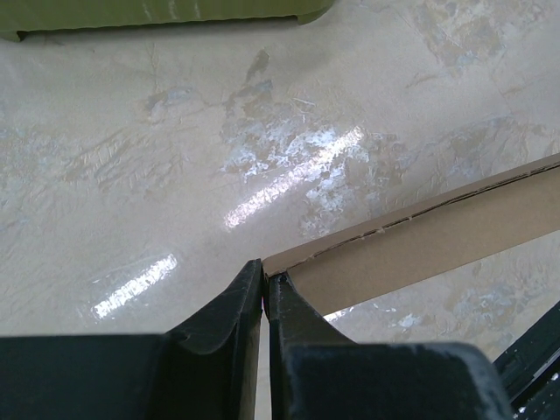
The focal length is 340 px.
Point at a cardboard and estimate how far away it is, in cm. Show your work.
Location: (376, 257)
Endpoints: (410, 206), (434, 274)
Size in pixels = √((434 − 410)² + (274 − 206)²) = 72 px
True size ≈ 3.4 cm
Depth = focal length × true size ÷ size in pixels = 340 × 3.4 ÷ 72 = 16.1 cm
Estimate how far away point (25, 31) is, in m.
0.285
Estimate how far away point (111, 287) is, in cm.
26.5
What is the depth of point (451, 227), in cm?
16.2
